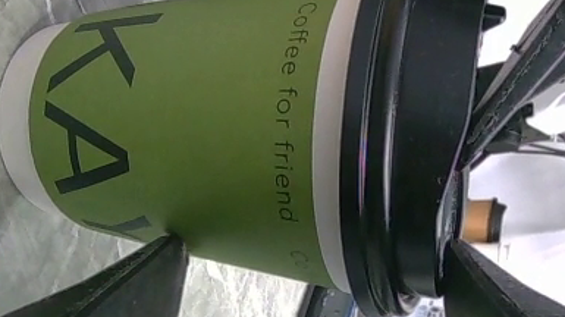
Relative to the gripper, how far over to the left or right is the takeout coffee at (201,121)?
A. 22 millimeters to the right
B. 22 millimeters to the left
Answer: B. 22 millimeters to the left
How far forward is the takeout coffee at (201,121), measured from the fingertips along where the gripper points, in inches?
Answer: 0.3 inches
